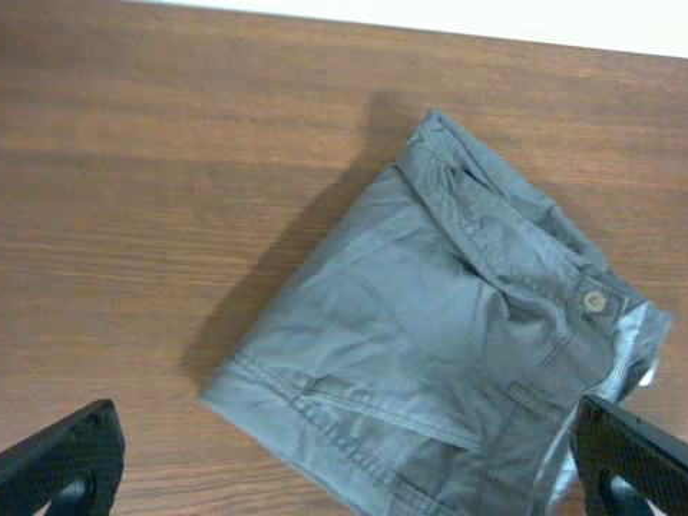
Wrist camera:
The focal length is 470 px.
<question>Quick check: fingertips to the pale round button, along the approach axis, how far?</question>
<answer>232 mm</answer>
<question>Report the distance the grey cloth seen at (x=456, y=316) lies ahead of the fingertips along the gripper's heading.</question>
<answer>230 mm</answer>
<question>Could you tell me how far to the left or right the pale round button is from the fingers?</question>
<answer>right 185 mm</answer>
<question>which way to nudge the arm for the grey cloth, left or right</question>
<answer>right</answer>
